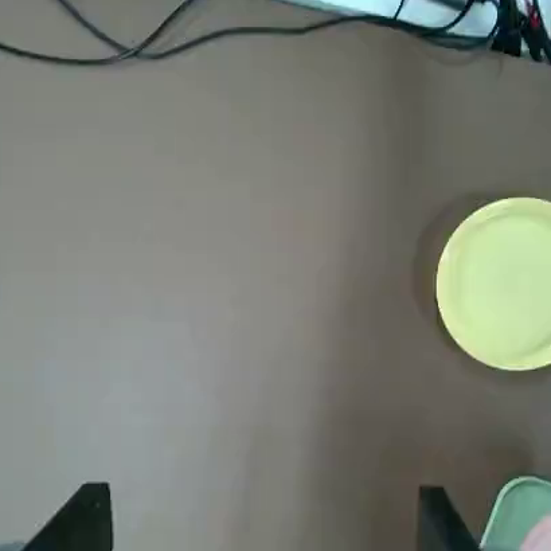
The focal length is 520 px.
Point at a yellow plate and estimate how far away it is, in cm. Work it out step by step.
Pixel: (518, 284)
Edge pixels: (520, 198), (520, 370)
Size in the image = 370 - 198 = 172 px
Real size ≈ 18.7 cm
Distance from the camera = focal length × real size / size in the image = 520 × 18.7 / 172 = 56.5 cm
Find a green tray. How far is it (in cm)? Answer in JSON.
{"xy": [527, 497], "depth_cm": 59.0}
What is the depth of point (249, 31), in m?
0.55
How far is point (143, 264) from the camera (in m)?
0.56
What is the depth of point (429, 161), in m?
0.57
